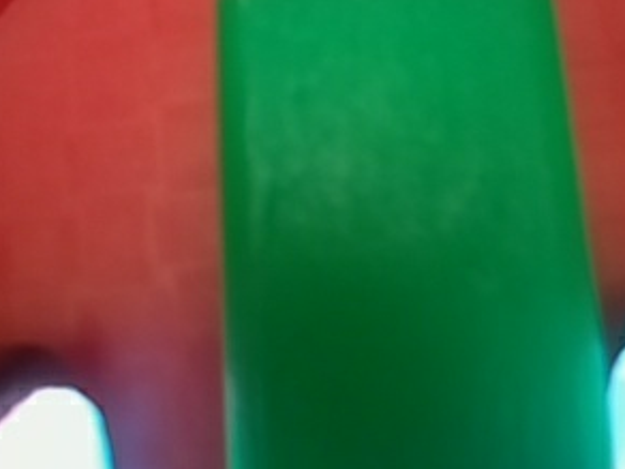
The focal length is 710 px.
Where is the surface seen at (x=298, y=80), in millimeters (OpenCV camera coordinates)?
(-1, -13, 57)

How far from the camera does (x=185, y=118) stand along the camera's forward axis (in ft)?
0.221

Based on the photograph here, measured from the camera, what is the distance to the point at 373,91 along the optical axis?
0.188ft

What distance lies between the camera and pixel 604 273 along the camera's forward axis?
67 millimetres

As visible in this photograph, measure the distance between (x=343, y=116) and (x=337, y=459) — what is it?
0.026 meters

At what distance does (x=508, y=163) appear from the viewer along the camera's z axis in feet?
0.185

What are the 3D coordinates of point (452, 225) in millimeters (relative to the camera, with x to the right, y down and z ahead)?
(11, -1, 56)

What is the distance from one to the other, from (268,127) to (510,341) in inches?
1.00

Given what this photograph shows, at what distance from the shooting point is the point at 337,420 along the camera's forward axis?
0.180ft

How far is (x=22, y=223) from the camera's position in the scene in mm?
67

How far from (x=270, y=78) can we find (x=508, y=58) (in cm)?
2.0

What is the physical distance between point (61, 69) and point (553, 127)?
46 millimetres

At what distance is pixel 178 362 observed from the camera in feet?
0.218

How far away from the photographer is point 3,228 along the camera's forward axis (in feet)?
0.218

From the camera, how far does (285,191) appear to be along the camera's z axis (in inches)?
2.23

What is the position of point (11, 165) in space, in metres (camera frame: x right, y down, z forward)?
(-0.028, -0.006, 0.067)
